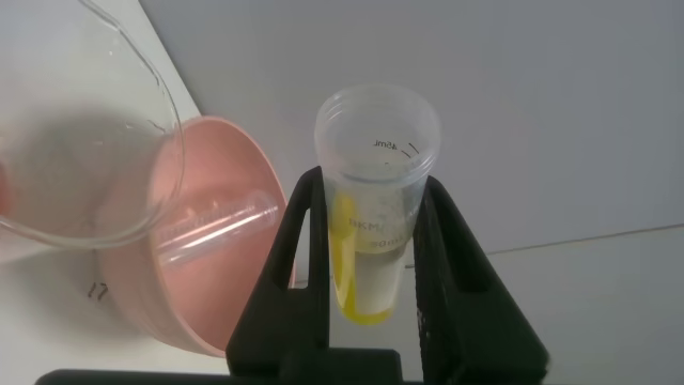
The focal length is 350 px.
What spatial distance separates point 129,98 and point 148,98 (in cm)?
1.8

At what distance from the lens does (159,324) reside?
163 mm

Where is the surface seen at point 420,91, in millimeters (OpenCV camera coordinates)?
(68, -88, 290)

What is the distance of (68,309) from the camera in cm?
18.0

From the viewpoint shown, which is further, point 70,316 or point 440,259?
point 70,316

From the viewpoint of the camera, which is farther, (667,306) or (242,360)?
(667,306)

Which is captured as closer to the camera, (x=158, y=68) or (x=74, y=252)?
(x=74, y=252)

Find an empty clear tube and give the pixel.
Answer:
(214,231)

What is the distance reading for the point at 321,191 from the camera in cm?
11.2

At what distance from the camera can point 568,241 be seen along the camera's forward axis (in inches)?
14.02

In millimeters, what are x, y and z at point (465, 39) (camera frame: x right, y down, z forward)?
(96, -120, 263)

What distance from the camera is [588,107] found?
279 millimetres

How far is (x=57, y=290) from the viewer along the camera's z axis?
176 millimetres

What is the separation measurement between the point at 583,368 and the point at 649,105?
37.4 centimetres

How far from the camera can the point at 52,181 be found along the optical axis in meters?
0.186

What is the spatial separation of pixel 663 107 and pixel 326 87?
0.269m

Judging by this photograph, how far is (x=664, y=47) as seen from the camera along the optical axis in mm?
250
